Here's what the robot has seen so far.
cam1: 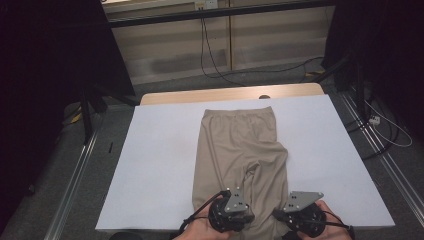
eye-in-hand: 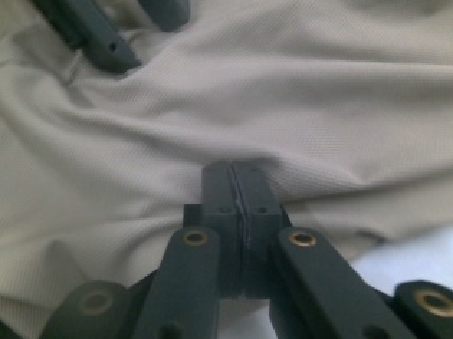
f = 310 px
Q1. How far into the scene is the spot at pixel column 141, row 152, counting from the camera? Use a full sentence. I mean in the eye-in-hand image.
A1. The spot at pixel column 141, row 152 lies at roughly 10.1 cm from the camera.

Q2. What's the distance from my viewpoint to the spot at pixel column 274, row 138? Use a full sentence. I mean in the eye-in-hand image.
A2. Judging by eye, the spot at pixel column 274, row 138 is 10.4 cm from the camera.

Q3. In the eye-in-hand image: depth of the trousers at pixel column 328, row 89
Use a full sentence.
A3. The range from the camera to the trousers at pixel column 328, row 89 is 11.0 cm.

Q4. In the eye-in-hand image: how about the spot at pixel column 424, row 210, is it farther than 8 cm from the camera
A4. Yes

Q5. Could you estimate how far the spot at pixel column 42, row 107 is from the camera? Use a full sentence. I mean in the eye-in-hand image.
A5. The z-distance from the camera to the spot at pixel column 42, row 107 is 10.7 cm.

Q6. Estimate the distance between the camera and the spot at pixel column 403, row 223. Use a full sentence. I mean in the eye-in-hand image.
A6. The camera is separated from the spot at pixel column 403, row 223 by 10.5 cm.

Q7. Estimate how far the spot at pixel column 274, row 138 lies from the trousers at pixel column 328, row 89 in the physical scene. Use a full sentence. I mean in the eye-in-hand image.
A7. In the real scene, the trousers at pixel column 328, row 89 and the spot at pixel column 274, row 138 are separated by 2.6 cm, point to point.

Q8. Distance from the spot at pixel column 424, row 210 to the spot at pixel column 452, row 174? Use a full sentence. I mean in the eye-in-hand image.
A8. As the crow flies, the spot at pixel column 452, row 174 to the spot at pixel column 424, row 210 is 1.5 cm.

